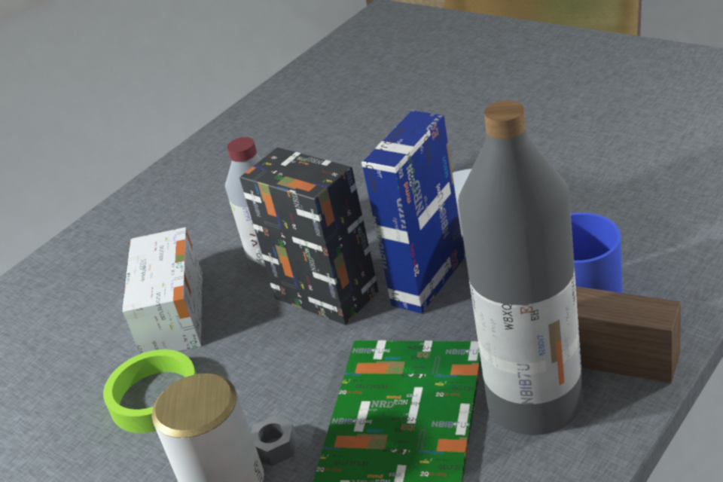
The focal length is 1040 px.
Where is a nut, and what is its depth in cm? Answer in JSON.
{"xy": [271, 432], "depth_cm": 97.5}
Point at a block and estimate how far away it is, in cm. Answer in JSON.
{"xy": [629, 334], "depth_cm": 93.2}
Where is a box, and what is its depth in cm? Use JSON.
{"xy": [311, 233], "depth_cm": 103.2}
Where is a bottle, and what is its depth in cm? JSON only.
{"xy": [522, 278], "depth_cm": 82.0}
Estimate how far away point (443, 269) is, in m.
1.108
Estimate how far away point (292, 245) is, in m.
1.064
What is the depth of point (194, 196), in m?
1.347
